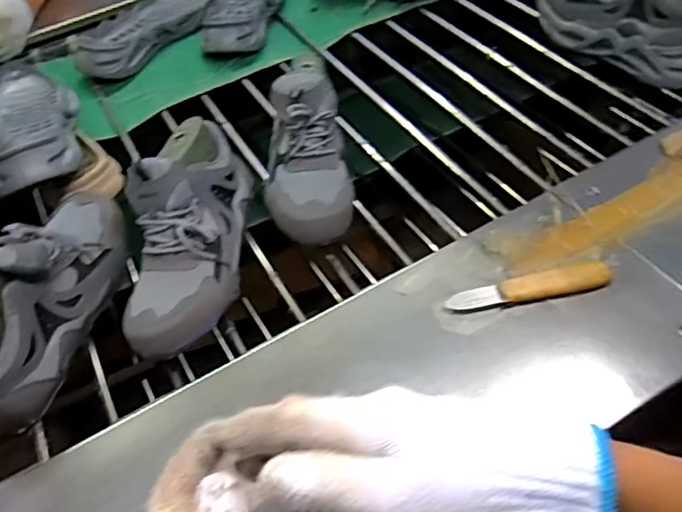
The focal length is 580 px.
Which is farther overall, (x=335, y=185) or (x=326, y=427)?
(x=335, y=185)

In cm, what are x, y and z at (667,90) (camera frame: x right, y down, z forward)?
(44.7, -22.7, 81.5)

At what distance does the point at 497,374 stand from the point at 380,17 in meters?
0.75

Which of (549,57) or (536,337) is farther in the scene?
(549,57)

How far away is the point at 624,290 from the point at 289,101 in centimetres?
40.0

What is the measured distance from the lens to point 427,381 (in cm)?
52.6

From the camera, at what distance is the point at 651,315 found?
1.831 feet

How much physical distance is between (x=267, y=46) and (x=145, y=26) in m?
0.22

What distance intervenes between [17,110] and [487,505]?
85.9 cm

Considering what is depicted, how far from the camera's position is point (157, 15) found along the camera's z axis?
1.04 meters

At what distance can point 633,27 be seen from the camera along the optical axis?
82.1cm

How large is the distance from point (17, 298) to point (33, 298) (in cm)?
1.8

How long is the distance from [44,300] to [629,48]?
820mm

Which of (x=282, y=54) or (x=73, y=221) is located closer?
(x=73, y=221)

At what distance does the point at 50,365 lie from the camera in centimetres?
56.3

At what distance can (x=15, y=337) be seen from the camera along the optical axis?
0.54 meters

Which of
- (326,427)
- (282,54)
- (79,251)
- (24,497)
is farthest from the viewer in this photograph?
(282,54)

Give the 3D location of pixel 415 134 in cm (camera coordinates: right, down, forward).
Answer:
(10.4, -16.9, 81.5)

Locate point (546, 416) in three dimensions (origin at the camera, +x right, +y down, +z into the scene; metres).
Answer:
(0.100, 0.078, 0.284)

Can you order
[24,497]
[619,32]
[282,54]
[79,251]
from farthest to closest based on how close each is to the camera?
[282,54], [619,32], [79,251], [24,497]

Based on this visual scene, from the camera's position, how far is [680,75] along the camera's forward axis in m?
0.80

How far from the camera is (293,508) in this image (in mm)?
256

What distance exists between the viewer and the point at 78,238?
0.62 metres
